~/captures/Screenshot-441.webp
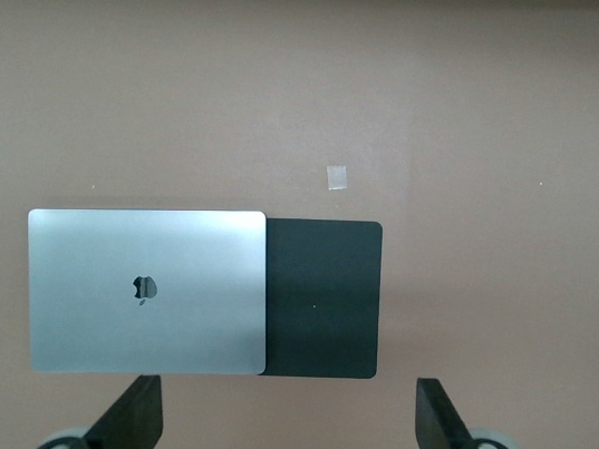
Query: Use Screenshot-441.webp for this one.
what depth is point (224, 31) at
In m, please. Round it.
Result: ~0.55 metres
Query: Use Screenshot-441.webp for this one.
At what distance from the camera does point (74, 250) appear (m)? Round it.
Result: ~0.56 metres
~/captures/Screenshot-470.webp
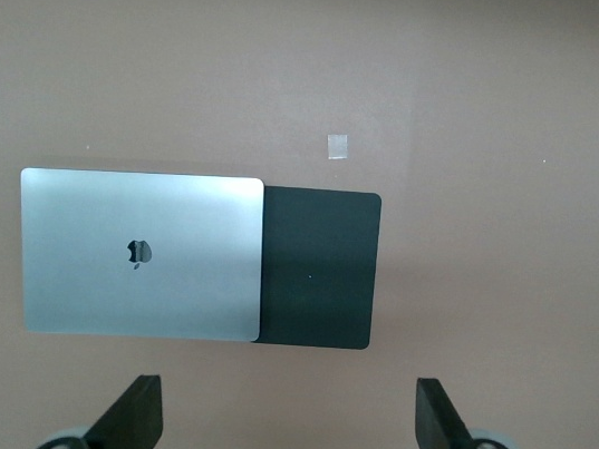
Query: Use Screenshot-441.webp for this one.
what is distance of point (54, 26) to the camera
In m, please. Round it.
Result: ~0.56 metres
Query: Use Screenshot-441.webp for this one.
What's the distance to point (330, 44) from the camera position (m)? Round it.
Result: ~0.55 metres
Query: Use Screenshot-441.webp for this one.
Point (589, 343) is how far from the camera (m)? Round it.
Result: ~0.55 metres
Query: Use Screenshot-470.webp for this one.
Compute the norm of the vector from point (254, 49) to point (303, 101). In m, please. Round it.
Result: ~0.09 metres
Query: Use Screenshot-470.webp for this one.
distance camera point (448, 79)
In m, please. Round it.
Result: ~0.53 metres
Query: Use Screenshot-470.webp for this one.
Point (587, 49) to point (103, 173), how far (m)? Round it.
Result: ~0.62 metres
